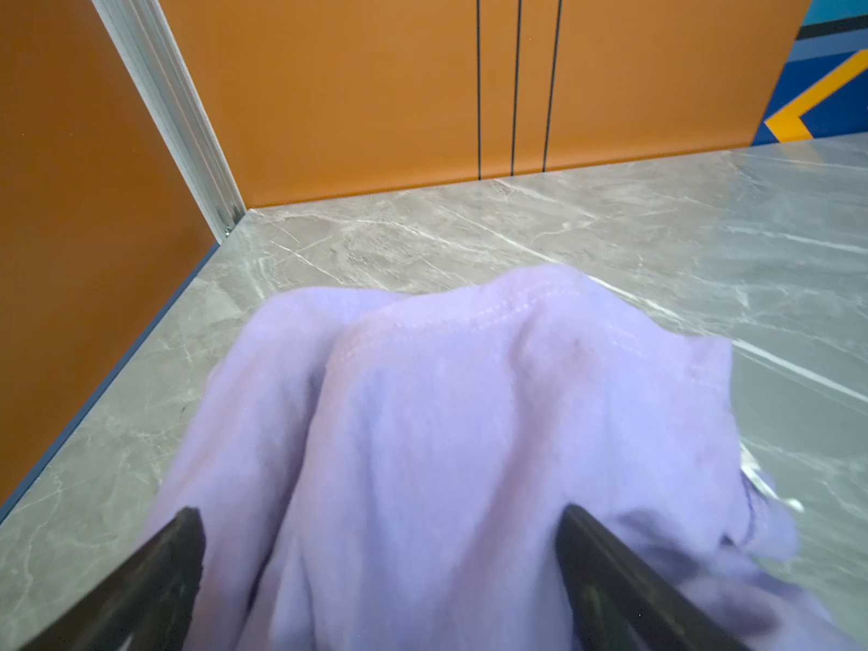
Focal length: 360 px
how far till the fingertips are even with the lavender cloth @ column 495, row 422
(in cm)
~2.2 cm
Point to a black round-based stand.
no black round-based stand visible
